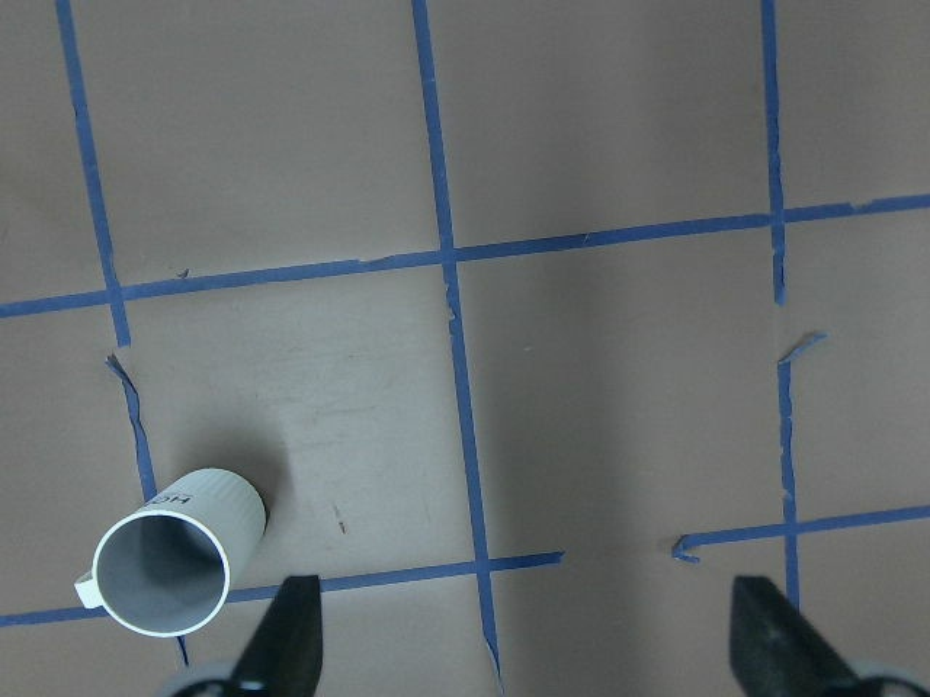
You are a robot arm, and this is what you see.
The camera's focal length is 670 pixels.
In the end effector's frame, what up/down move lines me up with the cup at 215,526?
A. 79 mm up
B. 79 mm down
B. 79 mm down
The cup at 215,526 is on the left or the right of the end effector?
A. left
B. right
A. left
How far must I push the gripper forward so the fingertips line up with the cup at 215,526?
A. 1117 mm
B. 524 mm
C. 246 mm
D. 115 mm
C. 246 mm
